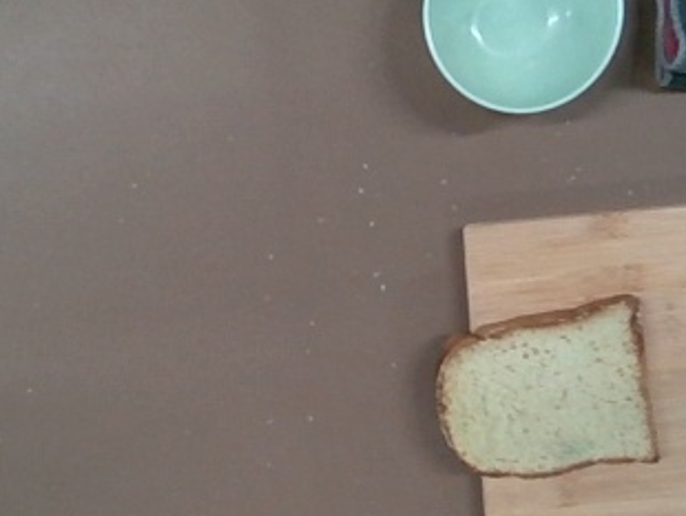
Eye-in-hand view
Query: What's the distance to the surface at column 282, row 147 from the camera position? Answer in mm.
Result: About 588 millimeters.
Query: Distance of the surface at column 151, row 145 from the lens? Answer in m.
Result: About 0.592 meters.
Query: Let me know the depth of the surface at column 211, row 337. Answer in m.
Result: About 0.612 meters.
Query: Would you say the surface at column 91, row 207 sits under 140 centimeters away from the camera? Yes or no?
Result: Yes.
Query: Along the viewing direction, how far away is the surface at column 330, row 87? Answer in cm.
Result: About 58.0 centimeters.
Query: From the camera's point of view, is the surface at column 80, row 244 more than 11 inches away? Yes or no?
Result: Yes.
